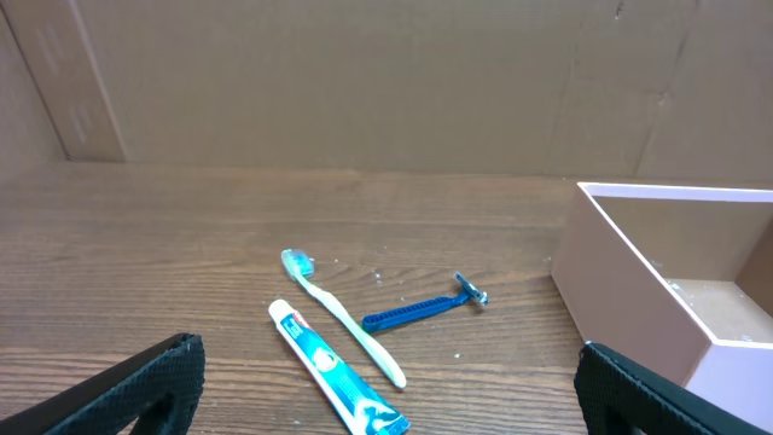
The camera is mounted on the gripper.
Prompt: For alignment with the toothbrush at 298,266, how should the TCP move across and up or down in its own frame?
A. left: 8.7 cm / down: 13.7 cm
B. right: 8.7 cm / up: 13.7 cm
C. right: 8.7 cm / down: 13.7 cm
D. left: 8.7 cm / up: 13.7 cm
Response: A

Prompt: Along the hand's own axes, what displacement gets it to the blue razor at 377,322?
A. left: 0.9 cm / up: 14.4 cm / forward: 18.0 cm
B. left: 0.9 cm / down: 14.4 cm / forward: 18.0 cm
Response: B

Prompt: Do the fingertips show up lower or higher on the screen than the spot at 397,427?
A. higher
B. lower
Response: A

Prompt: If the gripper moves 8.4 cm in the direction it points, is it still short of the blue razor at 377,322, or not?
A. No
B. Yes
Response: B

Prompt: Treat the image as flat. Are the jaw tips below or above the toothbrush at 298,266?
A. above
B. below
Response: B

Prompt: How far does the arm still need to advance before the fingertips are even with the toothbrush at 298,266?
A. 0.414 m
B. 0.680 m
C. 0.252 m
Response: C

